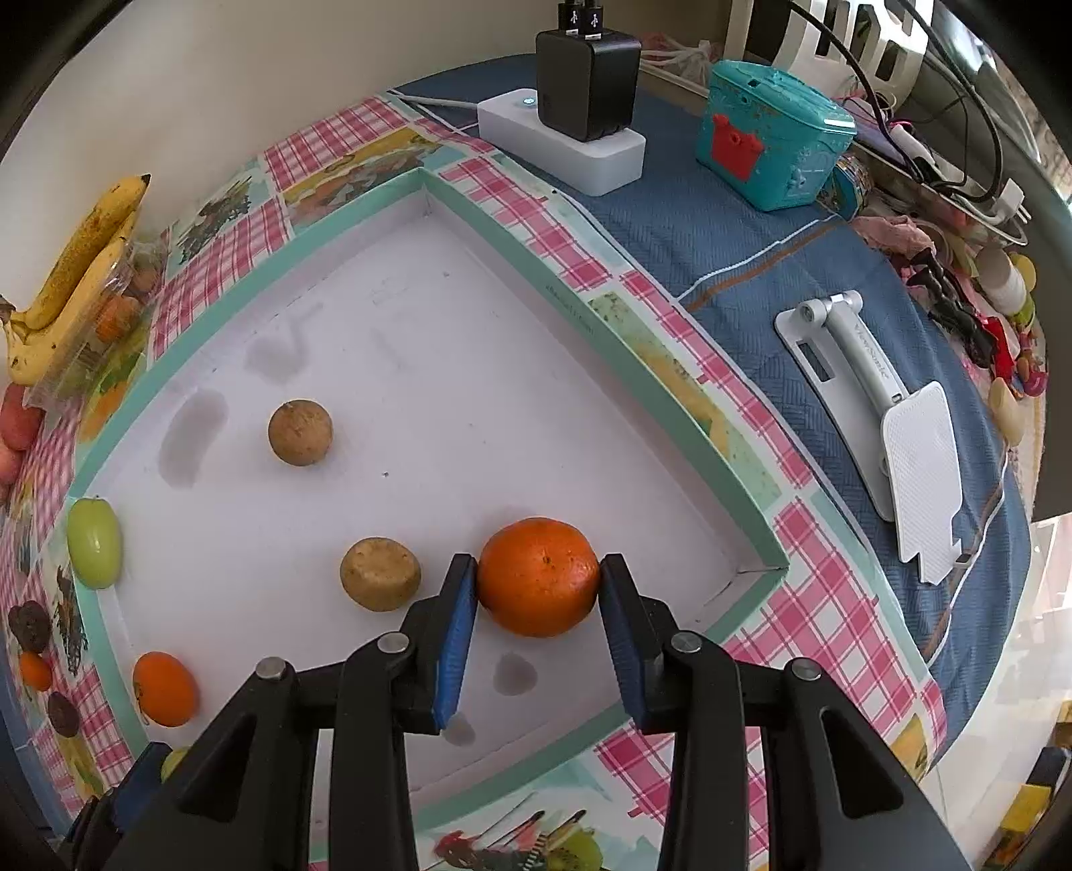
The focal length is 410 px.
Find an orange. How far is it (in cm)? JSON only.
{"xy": [537, 573], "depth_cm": 10.6}
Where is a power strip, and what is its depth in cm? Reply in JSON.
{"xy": [604, 165], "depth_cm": 17.8}
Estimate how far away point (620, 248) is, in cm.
17.7
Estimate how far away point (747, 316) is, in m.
0.164
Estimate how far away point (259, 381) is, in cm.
16.1
